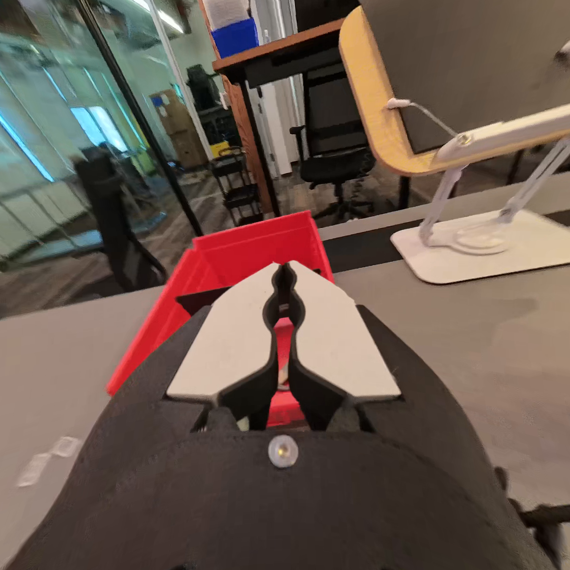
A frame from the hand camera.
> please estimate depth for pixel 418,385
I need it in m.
0.065 m
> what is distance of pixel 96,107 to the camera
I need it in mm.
4363 mm
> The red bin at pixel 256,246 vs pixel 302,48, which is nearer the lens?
the red bin at pixel 256,246
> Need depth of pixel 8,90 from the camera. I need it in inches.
161.8 in
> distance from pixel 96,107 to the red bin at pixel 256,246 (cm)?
608.1 cm
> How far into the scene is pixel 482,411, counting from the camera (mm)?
212 mm
